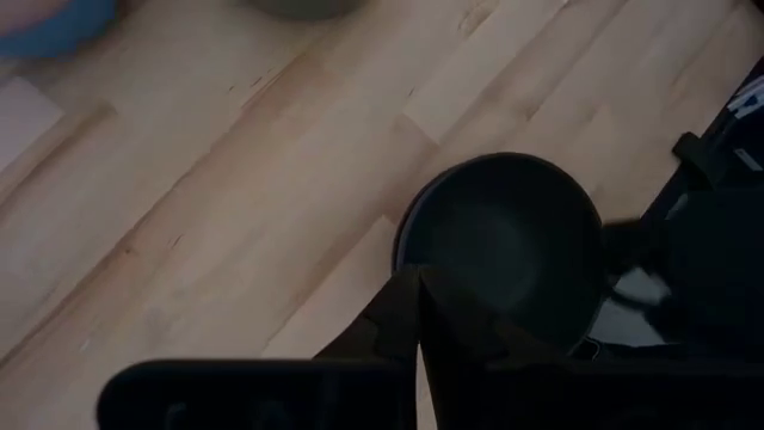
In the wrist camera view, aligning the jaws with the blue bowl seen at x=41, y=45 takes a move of twenty-five centimetres to the left and eight centimetres up.
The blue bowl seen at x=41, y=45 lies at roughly twenty-six centimetres from the camera.
